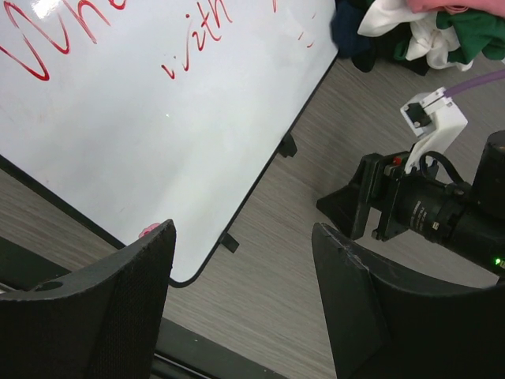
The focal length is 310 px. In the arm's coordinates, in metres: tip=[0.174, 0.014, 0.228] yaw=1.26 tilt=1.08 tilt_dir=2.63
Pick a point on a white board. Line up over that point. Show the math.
White board: at (139, 146)
Spot straight below the gripper: (191, 236)
Gap right in the image ~ -0.051 m
Gap up in the image ~ 0.063 m
Image right, in the arm's axes = (cos(yaw), sin(yaw)) = (cos(1.26), sin(1.26)) = (0.306, 0.952)
Image up, in the arm's axes = (-sin(yaw), cos(yaw)) = (-0.952, 0.306)
Move = gap right * image right + gap up * image up = -0.051 * (0.306, 0.952) + 0.063 * (-0.952, 0.306) = (-0.076, -0.029) m
Goal = tip + move = (0.174, 0.014) + (-0.076, -0.029) = (0.098, -0.015) m
Length of the move = sqrt((-0.076)**2 + (-0.029)**2) = 0.081 m
Lined up already (within 0.02 m)? 0.081 >= 0.02, so no
